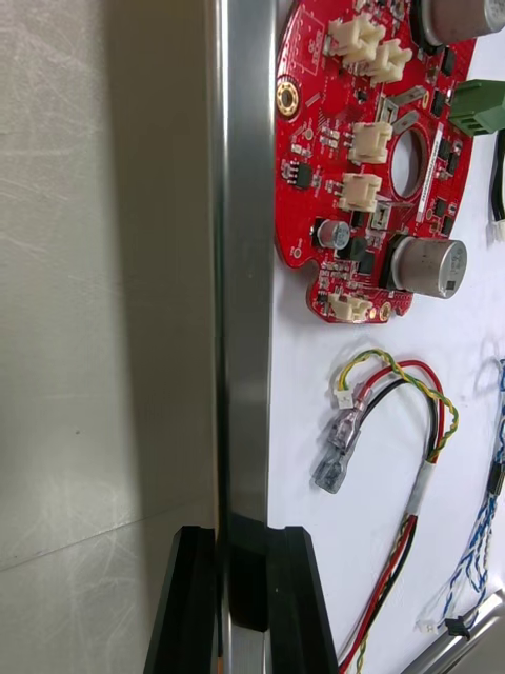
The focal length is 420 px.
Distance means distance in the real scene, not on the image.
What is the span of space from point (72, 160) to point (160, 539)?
10.5cm

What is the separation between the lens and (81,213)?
3.51 inches

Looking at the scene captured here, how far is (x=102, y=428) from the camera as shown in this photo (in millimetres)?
105

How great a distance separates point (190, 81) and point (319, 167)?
1.63 inches

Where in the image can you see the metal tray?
(242, 262)

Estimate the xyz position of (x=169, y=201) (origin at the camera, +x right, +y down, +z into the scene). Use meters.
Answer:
(-0.017, -0.032, 0.099)

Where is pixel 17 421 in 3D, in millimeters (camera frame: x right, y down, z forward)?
(-51, 19, 93)

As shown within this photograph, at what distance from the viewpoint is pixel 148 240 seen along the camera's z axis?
0.10 metres

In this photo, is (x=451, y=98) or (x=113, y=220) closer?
(x=113, y=220)

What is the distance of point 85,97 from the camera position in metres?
0.08

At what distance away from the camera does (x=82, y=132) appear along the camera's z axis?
0.09 meters

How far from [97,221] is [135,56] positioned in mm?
35

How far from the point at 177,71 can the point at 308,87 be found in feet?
0.12

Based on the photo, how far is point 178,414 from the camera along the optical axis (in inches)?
4.56

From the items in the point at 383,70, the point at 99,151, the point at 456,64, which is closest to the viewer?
the point at 99,151

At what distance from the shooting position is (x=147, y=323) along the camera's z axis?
0.10m

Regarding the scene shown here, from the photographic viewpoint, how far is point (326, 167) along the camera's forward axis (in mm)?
118

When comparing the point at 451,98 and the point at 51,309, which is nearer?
the point at 51,309
